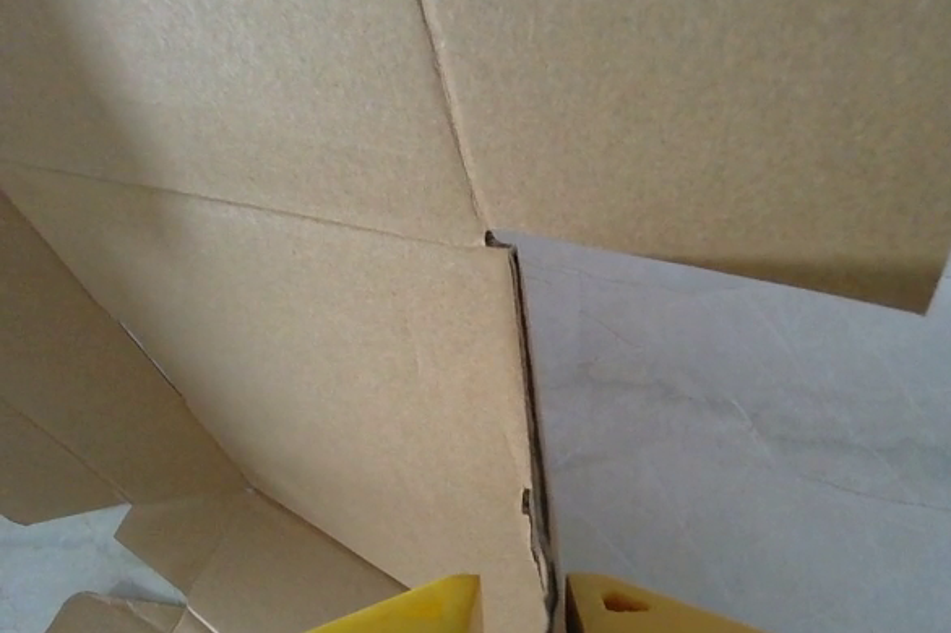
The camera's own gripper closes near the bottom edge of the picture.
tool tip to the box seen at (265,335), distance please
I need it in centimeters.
9.0

